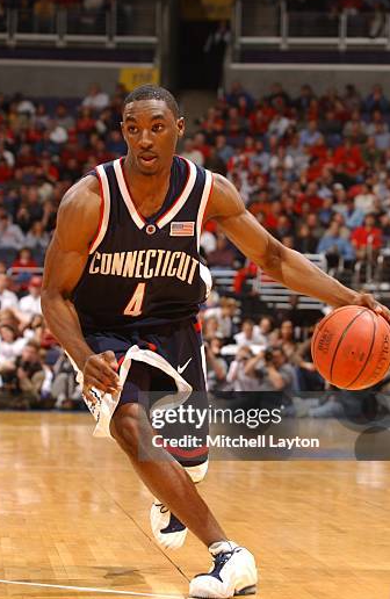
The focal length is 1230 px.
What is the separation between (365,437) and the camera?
1137cm

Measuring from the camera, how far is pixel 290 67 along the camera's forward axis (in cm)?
2259

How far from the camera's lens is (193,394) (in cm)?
517

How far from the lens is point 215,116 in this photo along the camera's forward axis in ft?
70.1

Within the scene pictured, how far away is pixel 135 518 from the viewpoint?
6751 millimetres

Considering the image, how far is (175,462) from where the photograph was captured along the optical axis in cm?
477

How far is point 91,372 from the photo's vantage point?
444 cm

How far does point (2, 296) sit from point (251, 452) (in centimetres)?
586

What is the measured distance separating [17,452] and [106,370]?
18.8 ft

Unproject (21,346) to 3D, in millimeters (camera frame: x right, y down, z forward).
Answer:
(-2023, 548, 14392)

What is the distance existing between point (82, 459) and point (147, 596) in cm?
506

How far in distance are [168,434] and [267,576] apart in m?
0.72

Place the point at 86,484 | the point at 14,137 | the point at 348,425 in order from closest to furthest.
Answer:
the point at 86,484 < the point at 348,425 < the point at 14,137

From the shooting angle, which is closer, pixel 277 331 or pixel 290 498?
pixel 290 498

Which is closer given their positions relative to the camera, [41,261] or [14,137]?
[41,261]

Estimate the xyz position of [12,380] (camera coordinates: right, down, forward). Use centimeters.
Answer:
(-210, 93, 1417)

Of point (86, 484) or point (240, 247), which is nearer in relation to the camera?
point (240, 247)

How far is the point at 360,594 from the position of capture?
188 inches

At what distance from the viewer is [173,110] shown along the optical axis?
4.97m

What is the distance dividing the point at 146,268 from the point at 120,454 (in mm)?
5373

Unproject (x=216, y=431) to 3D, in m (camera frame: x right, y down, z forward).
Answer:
(0.18, 1.13, 10.62)

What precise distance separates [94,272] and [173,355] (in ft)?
1.56

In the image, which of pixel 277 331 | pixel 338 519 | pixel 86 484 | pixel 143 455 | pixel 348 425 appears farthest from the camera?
pixel 277 331
